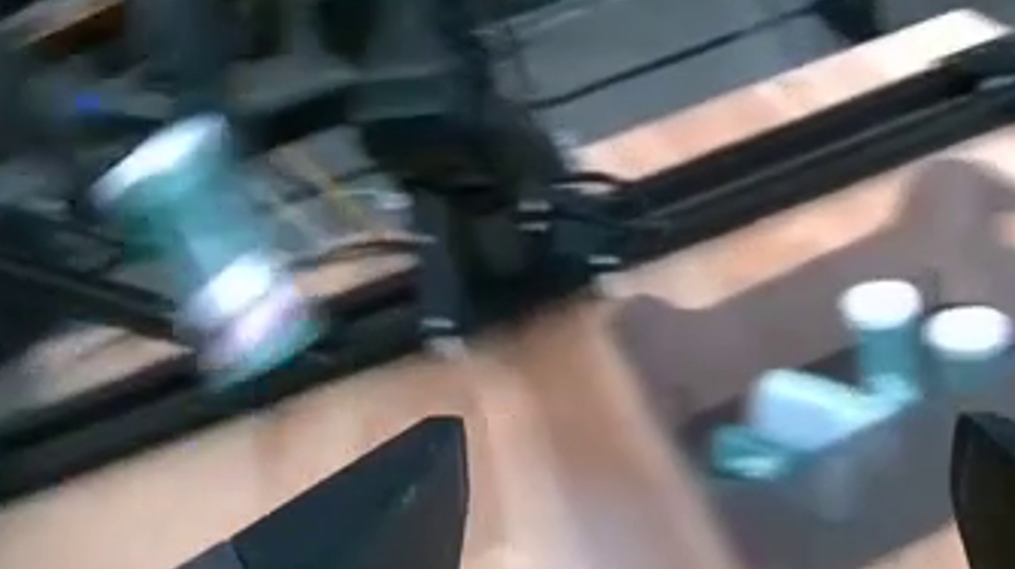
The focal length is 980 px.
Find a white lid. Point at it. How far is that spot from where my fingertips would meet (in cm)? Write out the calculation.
Where the fingertips would meet: pixel (727, 450), depth: about 10.9 cm
White lid: pixel (883, 304), depth: about 42.7 cm
Forward = object depth - fingertip depth = 42.7 - 10.9 = 31.8 cm
Right of the fingertips: about 9.9 cm
Down from the fingertips: about -1.0 cm
Distance = sqrt(forward^2 + right^2 + down^2) = sqrt(31.8^2 + 9.9^2 + (-1.0)^2) = 33.3 cm
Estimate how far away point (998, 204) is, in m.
0.459
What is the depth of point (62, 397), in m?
0.626
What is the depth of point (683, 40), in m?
2.946
